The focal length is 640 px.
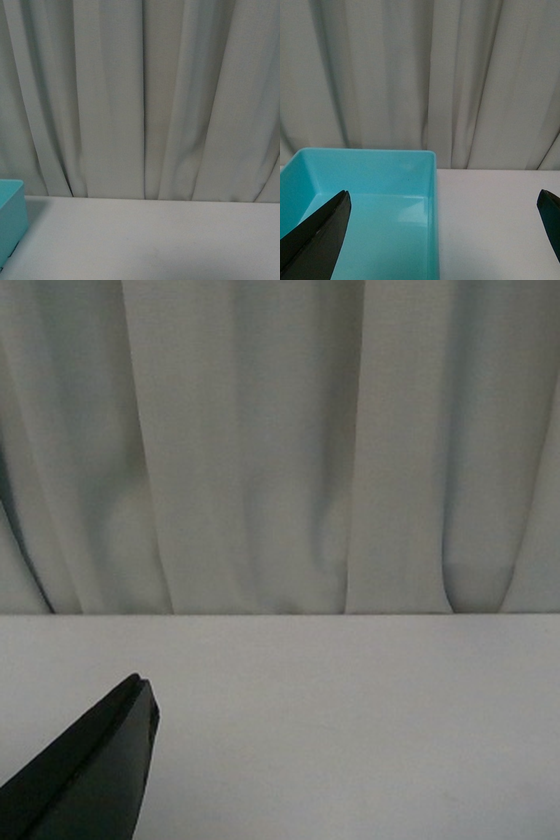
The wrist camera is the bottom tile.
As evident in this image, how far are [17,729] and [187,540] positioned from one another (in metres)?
0.177

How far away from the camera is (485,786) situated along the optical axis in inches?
15.34

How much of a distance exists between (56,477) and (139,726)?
38.8 cm

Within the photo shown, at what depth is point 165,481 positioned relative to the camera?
1.485ft

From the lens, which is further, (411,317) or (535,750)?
(535,750)

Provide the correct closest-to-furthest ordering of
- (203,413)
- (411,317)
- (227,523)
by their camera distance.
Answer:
(411,317), (203,413), (227,523)

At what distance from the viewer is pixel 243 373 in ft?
1.287

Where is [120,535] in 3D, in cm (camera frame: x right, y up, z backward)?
(-12.4, 1.9, -50.8)

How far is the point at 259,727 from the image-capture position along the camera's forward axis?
1.464ft

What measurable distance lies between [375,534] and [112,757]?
39.1cm

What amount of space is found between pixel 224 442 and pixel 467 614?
25.3cm

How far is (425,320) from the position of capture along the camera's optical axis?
0.350 meters

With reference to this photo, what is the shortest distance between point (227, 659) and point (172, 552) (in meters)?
0.094

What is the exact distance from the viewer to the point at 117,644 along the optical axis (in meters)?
0.530

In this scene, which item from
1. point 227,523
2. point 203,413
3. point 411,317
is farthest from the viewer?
point 227,523

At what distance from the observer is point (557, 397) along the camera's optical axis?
0.376 meters

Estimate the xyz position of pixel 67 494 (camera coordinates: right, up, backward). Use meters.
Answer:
(-0.151, 0.047, -0.464)

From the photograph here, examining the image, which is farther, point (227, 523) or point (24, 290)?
point (227, 523)

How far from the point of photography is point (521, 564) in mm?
477

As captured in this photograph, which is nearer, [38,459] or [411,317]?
[411,317]

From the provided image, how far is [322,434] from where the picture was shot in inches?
16.81

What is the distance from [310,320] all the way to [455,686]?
27.5 cm

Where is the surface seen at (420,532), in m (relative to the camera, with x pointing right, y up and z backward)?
(0.103, 0.020, -0.458)
